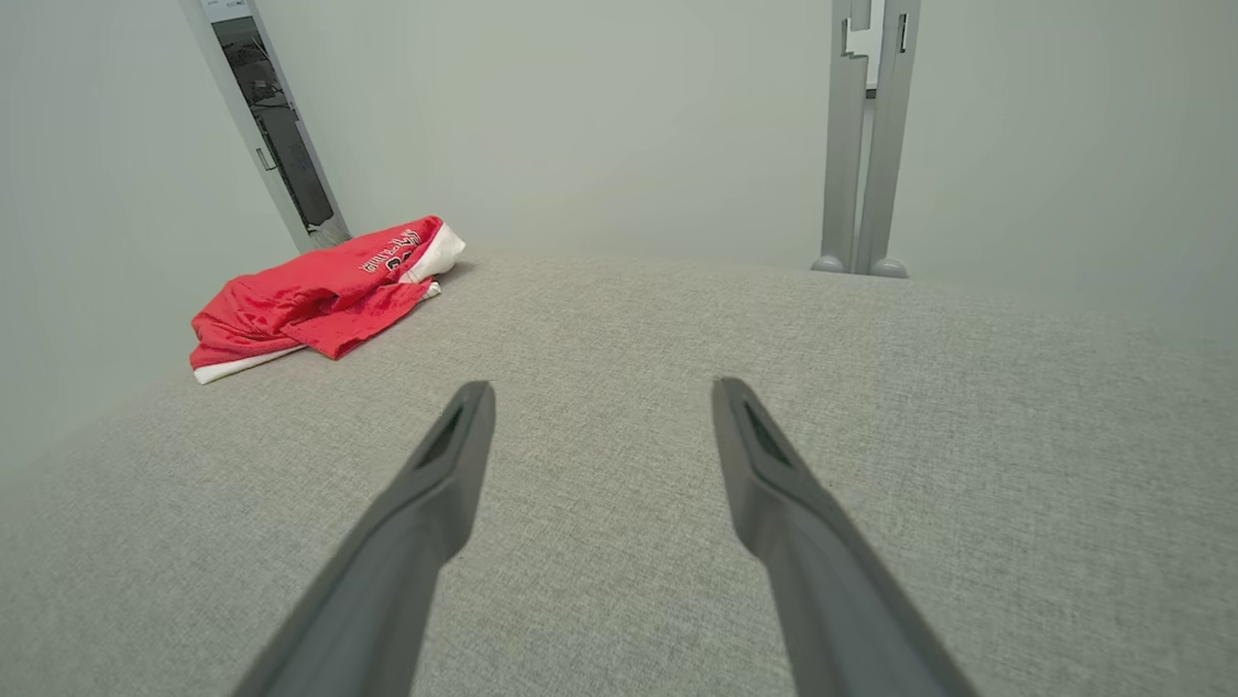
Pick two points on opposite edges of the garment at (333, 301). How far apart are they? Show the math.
Real size ≈ 21.6 cm
Endpoints: (196, 346), (455, 263)
Size in pixels = √((455 − 196)² + (346 − 263)²) = 272 px
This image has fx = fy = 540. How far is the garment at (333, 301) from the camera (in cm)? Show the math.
Distance from the camera = focal length × real size ÷ size in pixels = 540 × 21.6 ÷ 272 = 42.9 cm
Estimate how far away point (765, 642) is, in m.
0.176
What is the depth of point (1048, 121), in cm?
50.3
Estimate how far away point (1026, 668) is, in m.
0.154
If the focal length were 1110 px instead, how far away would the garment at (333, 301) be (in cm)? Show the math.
Distance from the camera = focal length × real size ÷ size in pixels = 1110 × 21.6 ÷ 272 = 88.1 cm
